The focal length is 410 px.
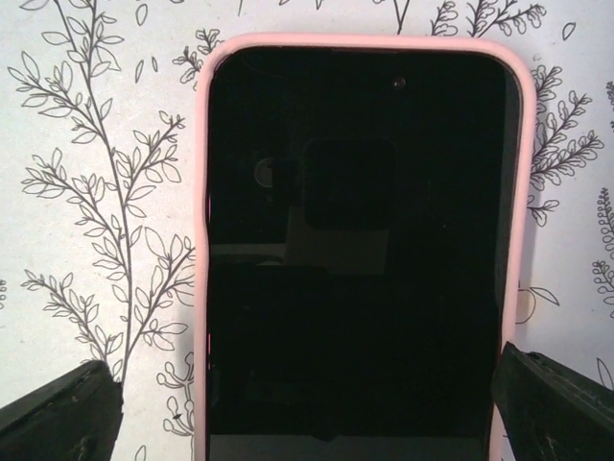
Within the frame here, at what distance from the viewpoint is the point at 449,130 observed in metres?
0.095

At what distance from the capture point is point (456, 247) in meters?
0.099

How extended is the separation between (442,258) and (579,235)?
0.036 metres

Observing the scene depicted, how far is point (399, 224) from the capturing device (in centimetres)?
9.9

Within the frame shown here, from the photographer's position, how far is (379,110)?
0.094 metres

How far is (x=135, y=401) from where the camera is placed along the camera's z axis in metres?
0.116

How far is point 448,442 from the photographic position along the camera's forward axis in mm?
108

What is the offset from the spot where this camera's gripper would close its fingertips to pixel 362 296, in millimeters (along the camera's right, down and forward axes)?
(12, -18, 8)

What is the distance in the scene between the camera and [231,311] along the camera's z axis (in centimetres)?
10.5

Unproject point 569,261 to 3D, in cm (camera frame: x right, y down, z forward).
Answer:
(6.7, 0.8, 10.4)

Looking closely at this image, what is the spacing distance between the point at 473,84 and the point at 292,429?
9.8 centimetres

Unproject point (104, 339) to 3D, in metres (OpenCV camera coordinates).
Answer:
(-0.057, 0.031, 0.115)

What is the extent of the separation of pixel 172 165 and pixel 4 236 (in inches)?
2.07

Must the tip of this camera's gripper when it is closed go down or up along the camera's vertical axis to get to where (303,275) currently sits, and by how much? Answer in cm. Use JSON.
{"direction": "up", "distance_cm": 2.4}

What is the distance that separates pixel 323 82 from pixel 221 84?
0.93 inches

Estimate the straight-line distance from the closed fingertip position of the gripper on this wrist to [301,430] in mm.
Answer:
25

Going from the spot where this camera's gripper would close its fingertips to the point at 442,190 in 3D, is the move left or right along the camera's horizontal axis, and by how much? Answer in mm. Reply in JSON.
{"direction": "right", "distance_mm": 30}

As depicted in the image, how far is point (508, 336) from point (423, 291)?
0.024m

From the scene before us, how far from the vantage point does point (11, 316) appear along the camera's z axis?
0.116 meters

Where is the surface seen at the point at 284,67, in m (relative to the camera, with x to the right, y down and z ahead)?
(-0.005, -0.037, 0.094)

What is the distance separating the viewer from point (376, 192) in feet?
0.319
